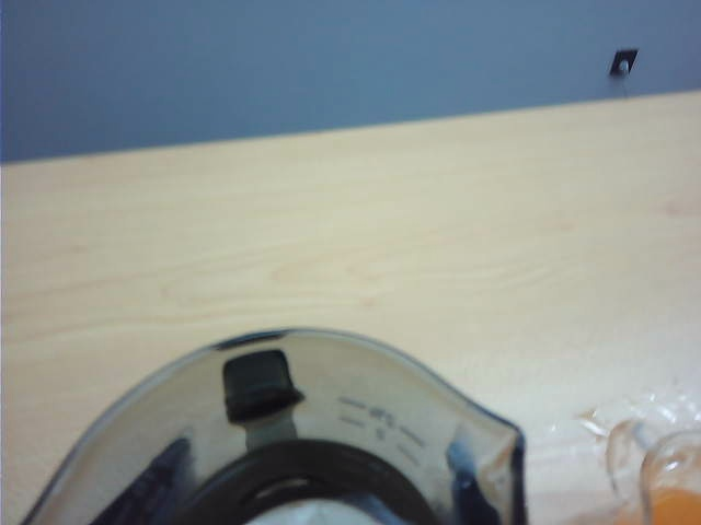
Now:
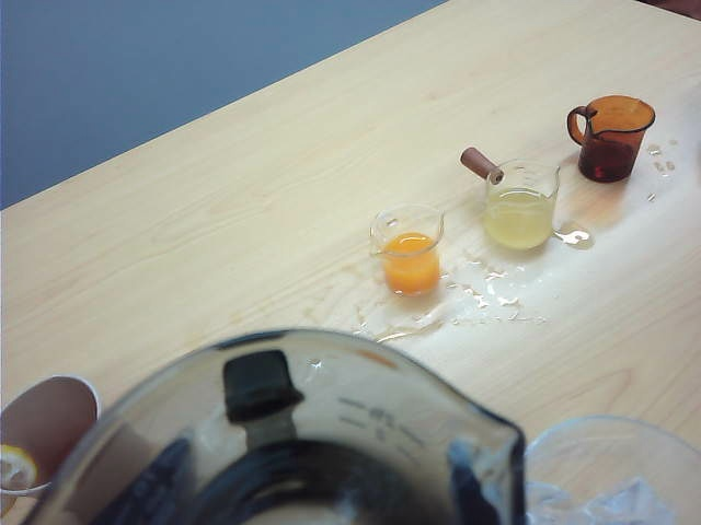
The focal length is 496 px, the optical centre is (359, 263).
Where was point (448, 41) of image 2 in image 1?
[689, 141]
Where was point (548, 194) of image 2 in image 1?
out of view
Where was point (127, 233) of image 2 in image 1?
[128, 266]
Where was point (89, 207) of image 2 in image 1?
[98, 205]
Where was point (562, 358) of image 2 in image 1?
out of view
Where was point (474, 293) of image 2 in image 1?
out of view
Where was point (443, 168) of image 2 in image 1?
out of view
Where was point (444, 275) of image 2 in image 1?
out of view
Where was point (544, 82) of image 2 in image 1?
out of view
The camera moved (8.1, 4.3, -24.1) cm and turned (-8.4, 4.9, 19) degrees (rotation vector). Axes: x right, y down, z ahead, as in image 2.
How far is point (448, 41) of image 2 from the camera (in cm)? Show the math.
Match in image 1: (689, 141)
Lens distortion: small
With the camera's turn undone = (689, 141) rotated by (8.4, -4.9, -19) degrees = (581, -28)
Parallax in x = 581 − 448 = 133 px
Pixels from centre = 581 − 359 = 222 px
Depth = (focal length × move right − pixels from centre × move ahead) / parallax = (496 × 8.1 − 222 × (-24.1)) / 133 = (4017.6 − (-5350.2)) / 133 = 9367.8 / 133 = 70.4 cm
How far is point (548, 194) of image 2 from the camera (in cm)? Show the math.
Match in image 1: out of view, so can't triangulate
Depth by eye ≈ 48.2 cm
